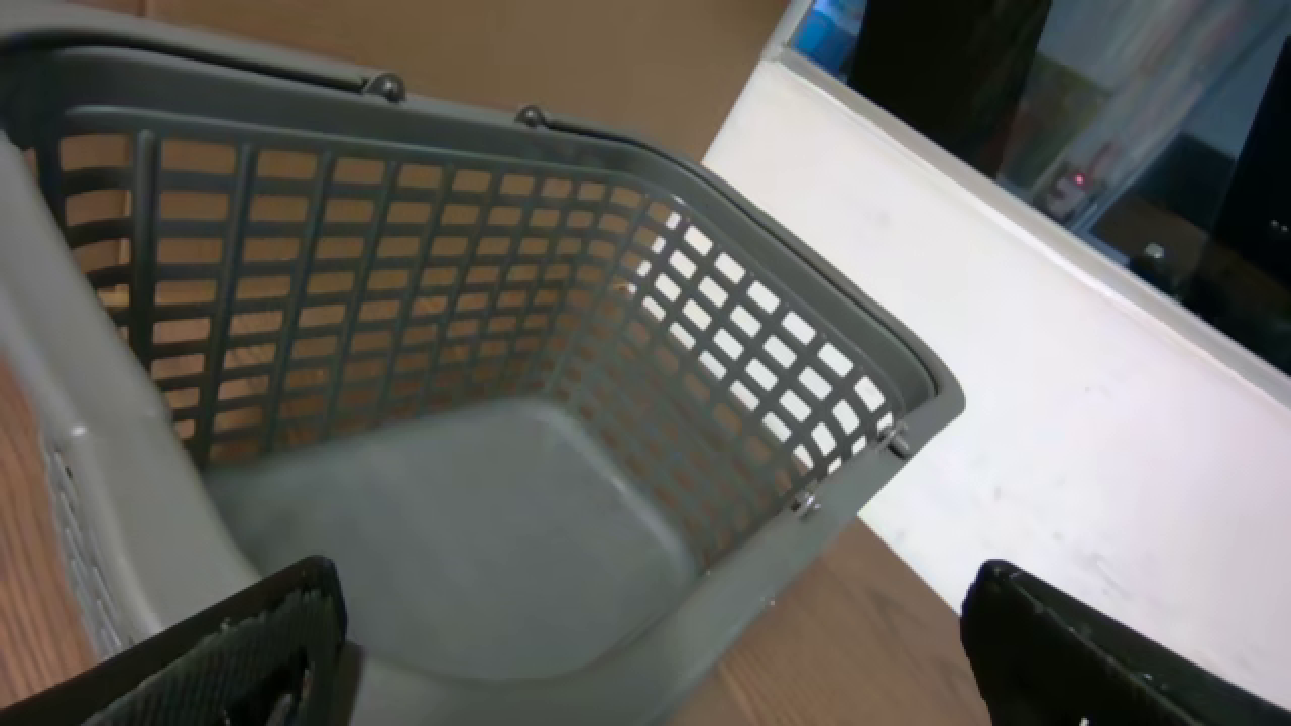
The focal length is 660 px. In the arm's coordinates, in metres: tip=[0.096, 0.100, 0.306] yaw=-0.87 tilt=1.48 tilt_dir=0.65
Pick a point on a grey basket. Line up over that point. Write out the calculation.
Grey basket: at (505, 503)
Spot straight below the gripper: below the image
Offset right in the image ≈ 0.034 m
Offset up in the image ≈ 0.293 m
Image right, in the arm's axes = (cos(yaw), sin(yaw)) = (cos(-0.87), sin(-0.87)) = (0.645, -0.764)
Image up, in the arm's axes = (-sin(yaw), cos(yaw)) = (0.764, 0.645)
Move = offset right × image right + offset up × image up = 0.034 × (0.645, -0.764) + 0.293 × (0.764, 0.645) = (0.246, 0.163) m
Goal = tip + move = (0.096, 0.100) + (0.246, 0.163) = (0.342, 0.263) m
Distance to move = √(0.246² + 0.163²) = 0.295 m
Lined up to begin with (within 0.02 m)? 0.295 ≥ 0.02, so no
